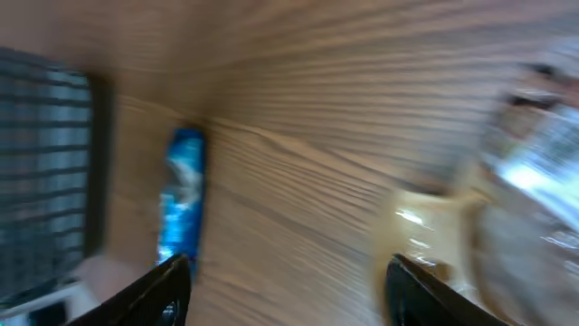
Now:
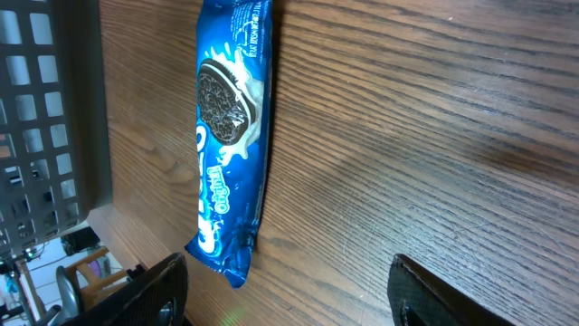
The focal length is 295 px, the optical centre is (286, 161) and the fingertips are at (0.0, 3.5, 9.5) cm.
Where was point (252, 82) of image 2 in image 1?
[195, 173]
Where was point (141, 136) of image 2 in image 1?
[133, 202]
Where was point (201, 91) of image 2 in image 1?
[168, 176]
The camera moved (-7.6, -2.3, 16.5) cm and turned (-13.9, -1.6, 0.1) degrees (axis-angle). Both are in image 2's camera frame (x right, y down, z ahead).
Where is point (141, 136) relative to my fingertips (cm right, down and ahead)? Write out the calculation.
In image 1: (133, 202)
Lens distortion: small
Corrected for the turn = (133, 202) rotated by (13.9, 1.6, -0.1) degrees = (144, 130)
Parallax in y = 130 - 136 = -6 px, too small to triangulate
Depth by eye: about 30.6 cm
Right of the camera: about -15.2 cm
Down from the camera: about -2.7 cm
From the fingertips = (right, down, depth) - fingertips = (-15.2, -2.7, 30.6) - (0.0, 3.5, 9.5) = (-15.2, -6.2, 21.1) cm
Would closing now pinch that exact spot? no
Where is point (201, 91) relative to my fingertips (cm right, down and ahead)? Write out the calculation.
In image 1: (168, 176)
Lens distortion: small
Corrected for the turn = (168, 176) rotated by (13.9, 1.6, -0.1) degrees = (176, 104)
Parallax in x = 176 - 201 = -25 px
Pixels from centre = 176 - 286 = -110 px
Depth = (focal length * move right - pixels from centre * move ahead) / parallax = (295 * (-7.6) - (-110) * 16.5) / (-25) = (-2242 - (-1815)) / (-25) = -427 / (-25) = 17.1 cm
Right of the camera = (x - centre x) * depth / focal length = (201 - 286) * 17.1 / 295 = -4.9 cm
Down from the camera = (y - centre y) * depth / focal length = (91 - 161) * 17.1 / 295 = -4.1 cm
From the fingertips = (right, down, depth) - fingertips = (-4.9, -4.1, 17.1) - (0.0, 3.5, 9.5) = (-4.9, -7.6, 7.6) cm
Would closing now pinch that exact spot? no
